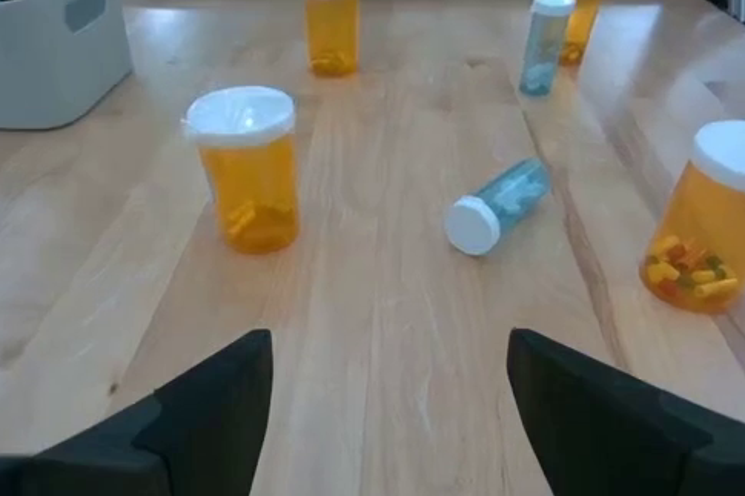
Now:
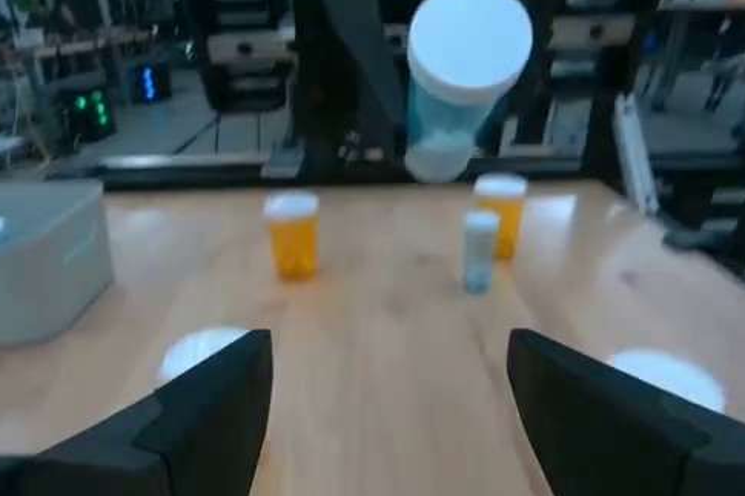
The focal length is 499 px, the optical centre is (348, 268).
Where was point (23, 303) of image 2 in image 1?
[35, 75]
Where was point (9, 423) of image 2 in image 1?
[33, 194]
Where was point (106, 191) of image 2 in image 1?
out of view
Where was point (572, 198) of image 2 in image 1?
[656, 8]
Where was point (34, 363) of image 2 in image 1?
[54, 143]
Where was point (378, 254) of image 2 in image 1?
[425, 54]
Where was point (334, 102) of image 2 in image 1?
moved
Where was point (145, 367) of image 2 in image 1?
[170, 151]
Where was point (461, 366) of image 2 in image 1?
[514, 163]
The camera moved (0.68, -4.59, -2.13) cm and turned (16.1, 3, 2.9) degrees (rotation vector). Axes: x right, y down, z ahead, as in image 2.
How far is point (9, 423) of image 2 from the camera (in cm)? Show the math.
Same point in image 1: (33, 194)
Lens distortion: small
With the camera's turn undone = (33, 194) rotated by (-16.1, -3, -2.9) degrees = (-6, 352)
Parallax in y = 352 - 423 = -71 px
Pixels from centre = 352 - 268 = 84 px
Depth = (focal length · move down - pixels from centre · move ahead) / parallax = (499 · (-4.59) - 84 · (-2.13)) / (-71) = (-2290.41 - (-178.92)) / (-71) = -2111.49 / (-71) = 29.7 cm
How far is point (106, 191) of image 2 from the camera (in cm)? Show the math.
Same point in image 1: out of view, so can't triangulate
Depth ≈ 66.8 cm
